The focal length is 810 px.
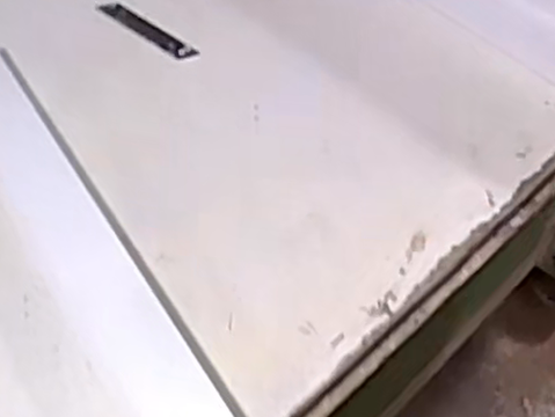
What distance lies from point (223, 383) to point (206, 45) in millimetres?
292

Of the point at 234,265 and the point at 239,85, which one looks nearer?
the point at 234,265

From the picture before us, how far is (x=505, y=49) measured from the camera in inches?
24.48

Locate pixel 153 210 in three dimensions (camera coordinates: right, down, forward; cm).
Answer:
(-8.6, 0.1, 56.1)

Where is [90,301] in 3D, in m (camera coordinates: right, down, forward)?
(-0.116, 0.058, 0.502)

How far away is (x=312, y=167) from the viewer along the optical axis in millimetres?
575

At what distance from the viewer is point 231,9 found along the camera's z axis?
2.179 ft

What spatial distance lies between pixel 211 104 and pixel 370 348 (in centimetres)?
22.7

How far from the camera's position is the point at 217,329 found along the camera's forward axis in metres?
0.500

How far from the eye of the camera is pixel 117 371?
47.9 centimetres

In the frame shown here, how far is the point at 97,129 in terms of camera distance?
607 millimetres

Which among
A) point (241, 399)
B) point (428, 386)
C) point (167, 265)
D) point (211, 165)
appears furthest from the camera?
point (428, 386)

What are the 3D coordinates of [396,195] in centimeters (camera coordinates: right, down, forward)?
(8.2, -0.9, 56.2)

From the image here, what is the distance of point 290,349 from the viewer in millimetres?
491

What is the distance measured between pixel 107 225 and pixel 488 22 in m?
0.328

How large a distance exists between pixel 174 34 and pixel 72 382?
304 mm

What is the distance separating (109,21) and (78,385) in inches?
12.66

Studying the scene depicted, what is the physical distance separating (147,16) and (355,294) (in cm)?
31.0

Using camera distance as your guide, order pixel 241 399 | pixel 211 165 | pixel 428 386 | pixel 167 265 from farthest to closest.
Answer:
pixel 428 386
pixel 211 165
pixel 167 265
pixel 241 399

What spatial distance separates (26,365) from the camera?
488 mm

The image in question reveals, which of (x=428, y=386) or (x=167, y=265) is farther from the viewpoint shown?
(x=428, y=386)

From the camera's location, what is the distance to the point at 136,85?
2.071ft

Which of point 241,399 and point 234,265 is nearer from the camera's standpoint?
point 241,399
